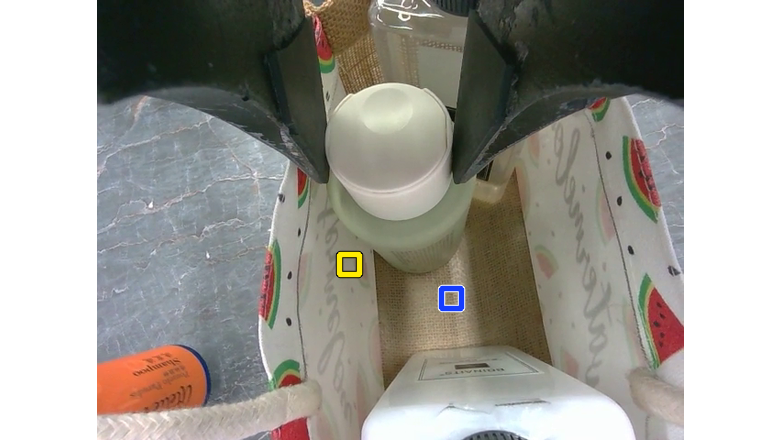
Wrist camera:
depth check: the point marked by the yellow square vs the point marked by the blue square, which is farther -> the point marked by the blue square
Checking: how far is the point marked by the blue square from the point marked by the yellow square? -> 0.085 m
